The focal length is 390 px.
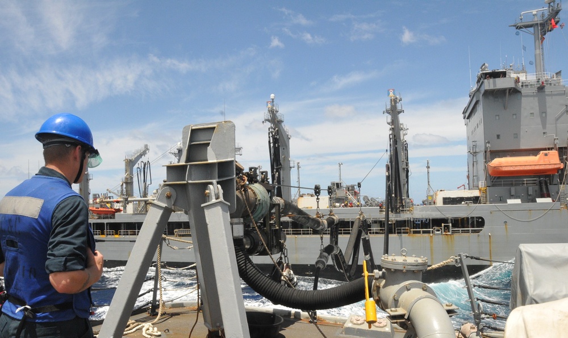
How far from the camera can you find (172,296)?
1708 cm

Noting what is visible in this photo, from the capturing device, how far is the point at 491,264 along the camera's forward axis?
19.9 m

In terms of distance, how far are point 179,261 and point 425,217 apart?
14620 mm

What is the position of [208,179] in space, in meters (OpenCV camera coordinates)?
(-0.54, 0.08, 2.80)

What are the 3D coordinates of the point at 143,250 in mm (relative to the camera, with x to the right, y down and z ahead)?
(-944, 547, 2648)

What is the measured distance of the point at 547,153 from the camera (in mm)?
20906

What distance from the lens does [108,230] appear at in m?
28.5

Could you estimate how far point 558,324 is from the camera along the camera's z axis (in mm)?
1982

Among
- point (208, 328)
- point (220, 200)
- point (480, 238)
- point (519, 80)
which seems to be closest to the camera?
point (220, 200)

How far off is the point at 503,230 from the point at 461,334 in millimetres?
18095

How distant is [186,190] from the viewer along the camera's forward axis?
284cm

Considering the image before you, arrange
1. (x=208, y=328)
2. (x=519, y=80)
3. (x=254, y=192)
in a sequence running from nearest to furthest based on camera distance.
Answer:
1. (x=208, y=328)
2. (x=254, y=192)
3. (x=519, y=80)

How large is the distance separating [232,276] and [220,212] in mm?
417

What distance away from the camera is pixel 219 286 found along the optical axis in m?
2.48

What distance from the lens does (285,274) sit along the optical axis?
458 cm

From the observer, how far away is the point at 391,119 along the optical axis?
23.0 meters

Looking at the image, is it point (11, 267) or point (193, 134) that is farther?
point (193, 134)

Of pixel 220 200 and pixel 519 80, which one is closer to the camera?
pixel 220 200

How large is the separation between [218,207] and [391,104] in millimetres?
22065

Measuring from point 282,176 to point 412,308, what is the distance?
26.0 meters

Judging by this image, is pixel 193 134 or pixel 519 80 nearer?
pixel 193 134

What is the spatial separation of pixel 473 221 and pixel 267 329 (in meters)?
19.2

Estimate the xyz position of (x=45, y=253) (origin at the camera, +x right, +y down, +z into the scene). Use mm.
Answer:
(-1076, 379, 1771)
